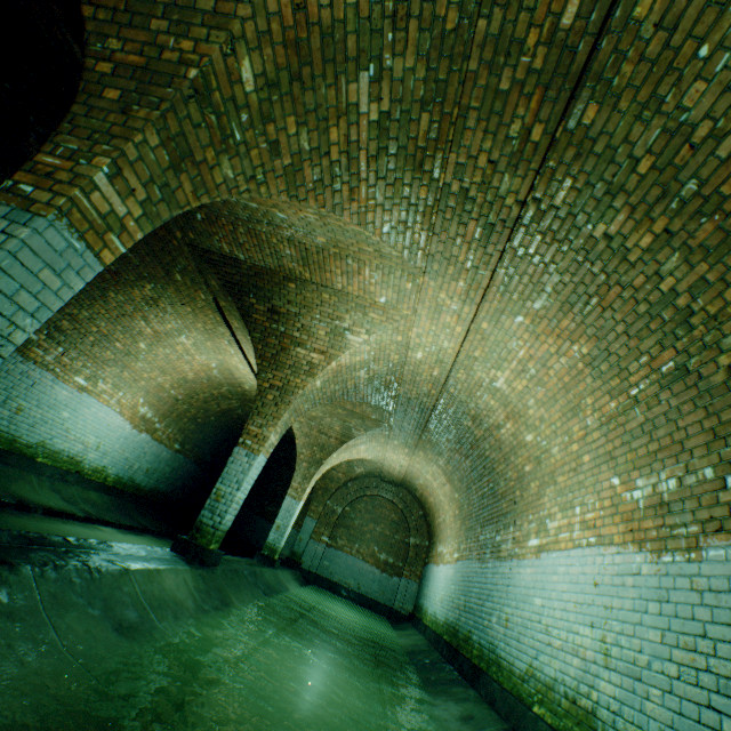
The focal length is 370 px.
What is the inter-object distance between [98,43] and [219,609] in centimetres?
594

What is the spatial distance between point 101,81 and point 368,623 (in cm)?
1395

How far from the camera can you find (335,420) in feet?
35.5

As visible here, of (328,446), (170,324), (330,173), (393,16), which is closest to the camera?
(393,16)

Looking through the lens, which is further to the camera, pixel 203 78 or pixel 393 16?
pixel 393 16

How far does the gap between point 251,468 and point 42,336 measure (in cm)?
504

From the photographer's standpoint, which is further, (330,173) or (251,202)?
(251,202)

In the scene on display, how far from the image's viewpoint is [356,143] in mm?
3428

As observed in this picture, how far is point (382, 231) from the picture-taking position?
4.37 meters

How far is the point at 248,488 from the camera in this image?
652 centimetres

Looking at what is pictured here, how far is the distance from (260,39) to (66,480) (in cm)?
1022

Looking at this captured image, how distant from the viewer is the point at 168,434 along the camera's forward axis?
12.0 metres

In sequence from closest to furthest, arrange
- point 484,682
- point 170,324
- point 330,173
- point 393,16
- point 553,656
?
point 393,16 → point 330,173 → point 553,656 → point 484,682 → point 170,324

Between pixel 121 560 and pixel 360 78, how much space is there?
5088 mm

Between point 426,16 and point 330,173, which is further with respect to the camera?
point 330,173

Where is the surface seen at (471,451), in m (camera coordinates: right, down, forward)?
(2.35, 1.92, 8.13)

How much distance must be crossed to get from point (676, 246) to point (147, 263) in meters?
8.16

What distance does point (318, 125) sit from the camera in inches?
125

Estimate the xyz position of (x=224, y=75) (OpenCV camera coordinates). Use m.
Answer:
(-0.99, -2.04, 2.58)

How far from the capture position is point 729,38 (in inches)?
84.9

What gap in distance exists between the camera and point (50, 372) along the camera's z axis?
760 centimetres

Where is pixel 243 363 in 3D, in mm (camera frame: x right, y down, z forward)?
(-3331, -47, 10008)

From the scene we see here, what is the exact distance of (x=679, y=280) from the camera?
2947 mm
